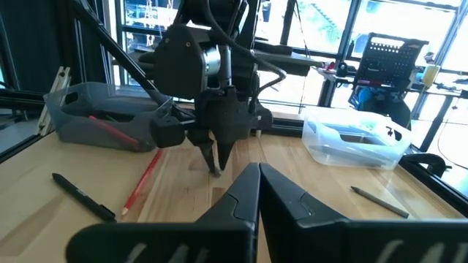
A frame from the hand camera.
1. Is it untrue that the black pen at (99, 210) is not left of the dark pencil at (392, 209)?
yes
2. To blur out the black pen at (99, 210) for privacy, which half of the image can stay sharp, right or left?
right
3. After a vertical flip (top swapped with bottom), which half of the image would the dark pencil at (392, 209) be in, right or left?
right
